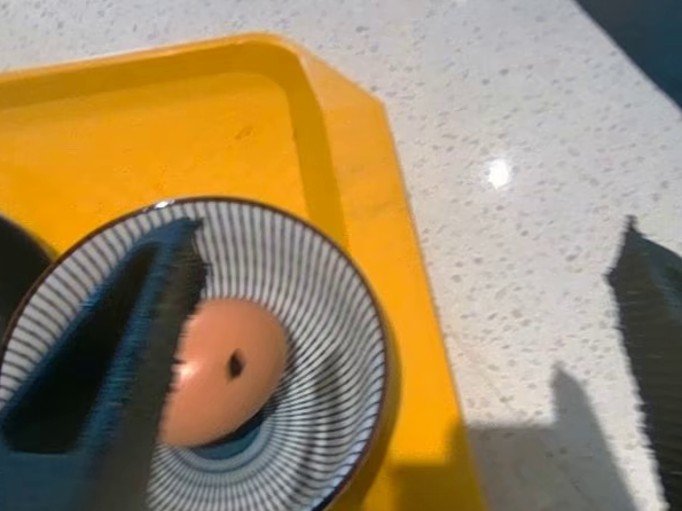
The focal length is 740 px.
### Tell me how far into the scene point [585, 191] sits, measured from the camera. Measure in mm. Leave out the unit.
318

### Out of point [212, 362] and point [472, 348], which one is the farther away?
point [472, 348]

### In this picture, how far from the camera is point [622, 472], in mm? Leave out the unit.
259

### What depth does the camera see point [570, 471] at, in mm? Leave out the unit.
259

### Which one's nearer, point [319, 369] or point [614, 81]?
point [319, 369]

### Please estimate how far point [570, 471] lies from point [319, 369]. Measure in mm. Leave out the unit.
96

